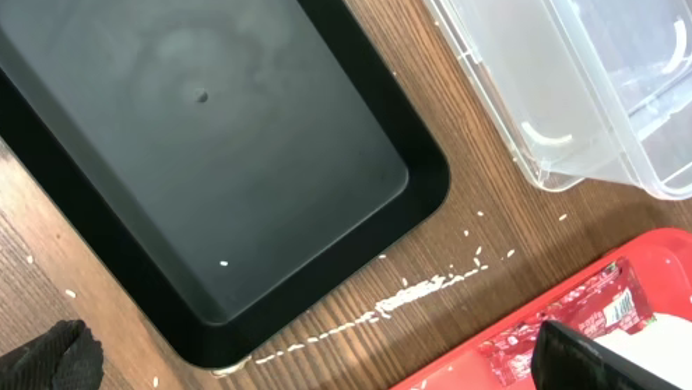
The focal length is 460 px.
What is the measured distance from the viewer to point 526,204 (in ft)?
1.094

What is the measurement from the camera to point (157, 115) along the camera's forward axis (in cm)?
26.8

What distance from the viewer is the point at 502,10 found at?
0.257 m

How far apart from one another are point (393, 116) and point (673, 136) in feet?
0.719

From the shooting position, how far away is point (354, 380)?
0.314 m

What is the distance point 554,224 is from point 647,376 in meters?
0.289

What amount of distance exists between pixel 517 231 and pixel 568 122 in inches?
3.89

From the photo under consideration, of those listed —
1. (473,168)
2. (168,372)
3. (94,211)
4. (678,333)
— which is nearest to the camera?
(94,211)

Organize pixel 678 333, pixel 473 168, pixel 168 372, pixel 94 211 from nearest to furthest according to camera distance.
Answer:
pixel 94 211 → pixel 168 372 → pixel 473 168 → pixel 678 333

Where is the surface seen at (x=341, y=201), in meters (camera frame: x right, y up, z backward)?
(-0.003, -0.004, -0.300)

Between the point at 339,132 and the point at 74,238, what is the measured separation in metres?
0.176

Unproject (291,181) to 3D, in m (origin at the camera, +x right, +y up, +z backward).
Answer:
(-0.036, 0.009, -0.291)

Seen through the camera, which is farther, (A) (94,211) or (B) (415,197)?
(B) (415,197)

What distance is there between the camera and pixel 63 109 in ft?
0.840

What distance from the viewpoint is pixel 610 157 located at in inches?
9.54

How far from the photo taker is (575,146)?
269 millimetres

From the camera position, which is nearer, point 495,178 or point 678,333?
point 495,178

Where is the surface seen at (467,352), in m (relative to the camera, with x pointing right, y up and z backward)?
(0.085, -0.112, -0.329)

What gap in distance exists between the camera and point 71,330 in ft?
0.276

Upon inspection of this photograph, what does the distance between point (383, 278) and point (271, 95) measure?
5.62 inches

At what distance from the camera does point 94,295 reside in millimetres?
271

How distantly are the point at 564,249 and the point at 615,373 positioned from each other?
0.296 metres

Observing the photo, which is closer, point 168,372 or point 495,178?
point 168,372
